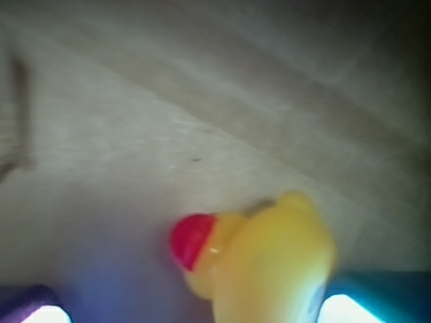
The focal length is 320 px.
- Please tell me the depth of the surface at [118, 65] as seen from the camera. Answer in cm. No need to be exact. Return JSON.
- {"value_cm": 8}
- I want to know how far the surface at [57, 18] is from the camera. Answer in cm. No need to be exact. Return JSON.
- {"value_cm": 8}
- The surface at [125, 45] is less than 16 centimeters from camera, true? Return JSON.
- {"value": true}
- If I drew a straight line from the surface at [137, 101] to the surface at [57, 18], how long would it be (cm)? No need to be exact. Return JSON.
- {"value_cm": 3}
